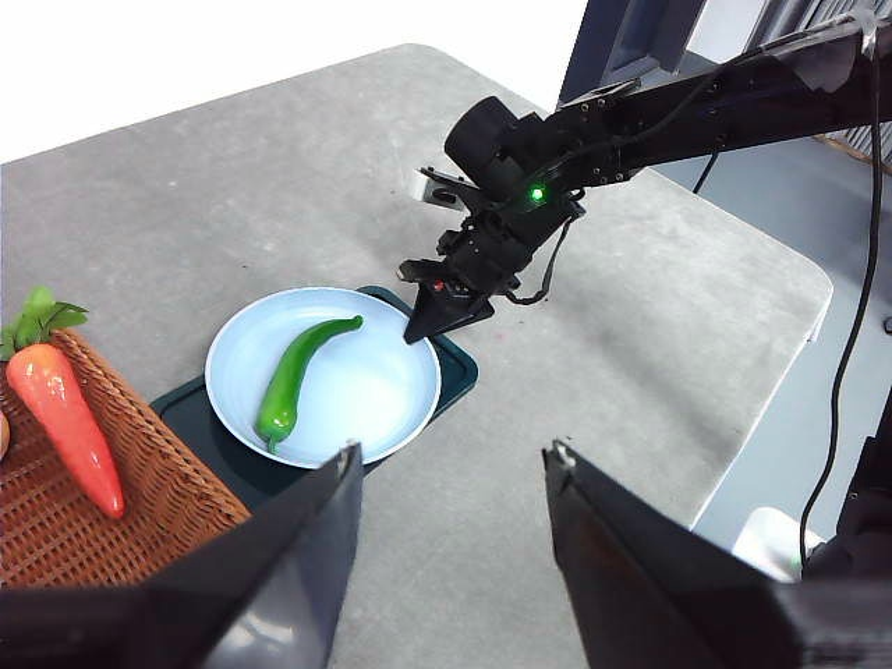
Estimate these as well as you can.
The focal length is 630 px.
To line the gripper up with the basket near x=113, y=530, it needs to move 9.6 in to the left.
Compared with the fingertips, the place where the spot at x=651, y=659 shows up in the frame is lower.
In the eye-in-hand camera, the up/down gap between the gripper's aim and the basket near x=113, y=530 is 8.5 in down.
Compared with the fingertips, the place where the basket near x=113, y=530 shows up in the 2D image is lower.
